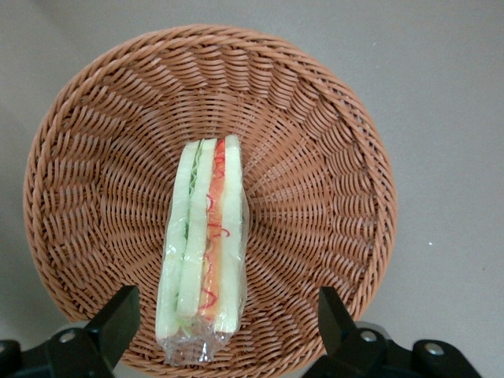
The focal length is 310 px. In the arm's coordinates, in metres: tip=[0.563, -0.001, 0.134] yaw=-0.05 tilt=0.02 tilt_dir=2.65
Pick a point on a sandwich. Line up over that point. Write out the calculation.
Sandwich: pixel (205, 245)
Spot straight below the gripper: (235, 270)
Error right in the picture ≈ -0.019 m
Error up in the picture ≈ 0.014 m
Picture right, in the arm's axes = (cos(yaw), sin(yaw)) = (cos(-0.05), sin(-0.05)) = (0.999, -0.050)
Picture up, in the arm's axes = (-sin(yaw), cos(yaw)) = (0.050, 0.999)
Move = error right × picture right + error up × picture up = -0.019 × (0.999, -0.050) + 0.014 × (0.050, 0.999) = (-0.018, 0.015) m
New position = tip + move = (0.563, -0.001) + (-0.018, 0.015) = (0.545, 0.014) m
Distance to move = √((-0.018)² + 0.015²) = 0.023 m
Lined up before moving (within 0.02 m)? 0.023 ≥ 0.02, so no
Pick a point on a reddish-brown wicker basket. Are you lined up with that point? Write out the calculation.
Reddish-brown wicker basket: pixel (331, 165)
Spot straight below the gripper: (235, 270)
Error right in the picture ≈ 0.079 m
Error up in the picture ≈ 0.058 m
Picture right, in the arm's axes = (cos(yaw), sin(yaw)) = (cos(-0.05), sin(-0.05)) = (0.999, -0.050)
Picture up, in the arm's axes = (-sin(yaw), cos(yaw)) = (0.050, 0.999)
Move = error right × picture right + error up × picture up = 0.079 × (0.999, -0.050) + 0.058 × (0.050, 0.999) = (0.082, 0.054) m
New position = tip + move = (0.563, -0.001) + (0.082, 0.054) = (0.645, 0.053) m
Distance to move = √(0.082² + 0.054²) = 0.098 m
Lined up (within 0.02 m)? 0.098 ≥ 0.02, so no
